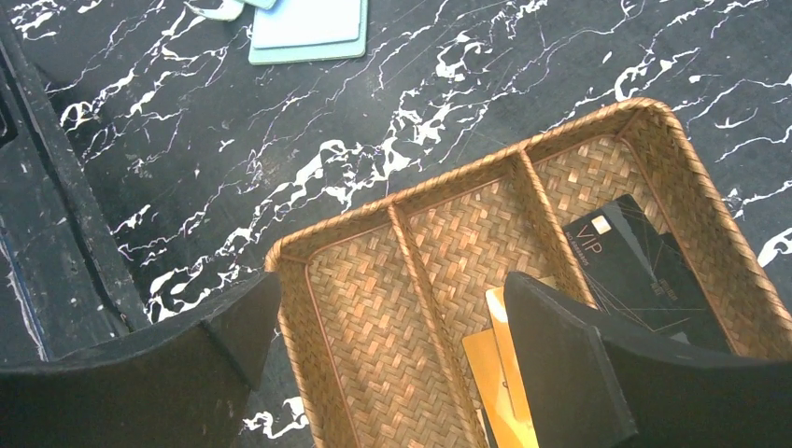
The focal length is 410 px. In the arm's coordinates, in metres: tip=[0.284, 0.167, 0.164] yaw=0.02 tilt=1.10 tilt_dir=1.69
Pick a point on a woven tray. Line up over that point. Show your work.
Woven tray: pixel (374, 309)
Spot straight below the gripper: (409, 290)
Error right in the image ≈ -0.035 m
Error up in the image ≈ -0.009 m
Image right, in the arm's axes = (cos(yaw), sin(yaw)) = (cos(0.02), sin(0.02)) = (1.000, 0.020)
Image up, in the arm's axes = (-sin(yaw), cos(yaw)) = (-0.020, 1.000)
Move = error right · image right + error up · image up = -0.035 · (1.000, 0.020) + (-0.009) · (-0.020, 1.000) = (-0.035, -0.010) m
New position = tip + move = (0.284, 0.167) + (-0.035, -0.010) = (0.249, 0.157) m
Distance to move = √((-0.035)² + (-0.010)²) = 0.036 m
Already lined up (within 0.02 m)? 0.036 ≥ 0.02, so no
